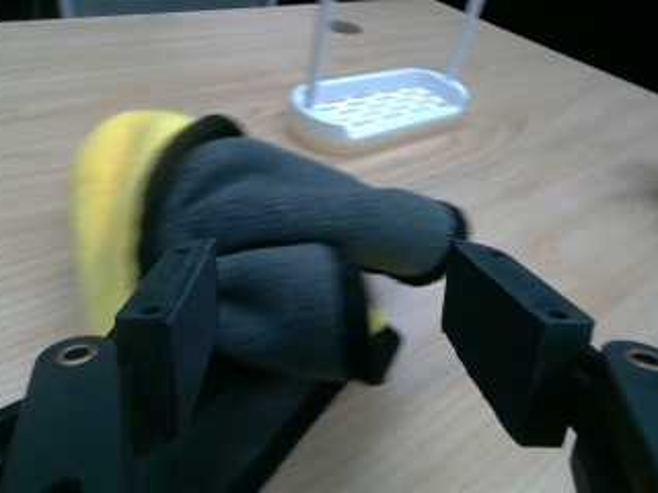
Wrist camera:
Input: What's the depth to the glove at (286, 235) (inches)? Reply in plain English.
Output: From the viewpoint of this photo, the glove at (286, 235) is 5.6 inches away.
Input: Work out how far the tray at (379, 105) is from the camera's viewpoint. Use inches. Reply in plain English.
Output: Along the camera's viewing axis, the tray at (379, 105) is 14.7 inches out.
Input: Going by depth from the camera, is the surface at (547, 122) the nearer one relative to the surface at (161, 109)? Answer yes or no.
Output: No
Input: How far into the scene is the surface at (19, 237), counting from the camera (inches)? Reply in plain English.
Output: From the viewpoint of this photo, the surface at (19, 237) is 8.6 inches away.
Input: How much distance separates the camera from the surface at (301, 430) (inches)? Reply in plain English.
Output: From the lens, the surface at (301, 430) is about 6.8 inches away.
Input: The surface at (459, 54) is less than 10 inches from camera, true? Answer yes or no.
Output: No
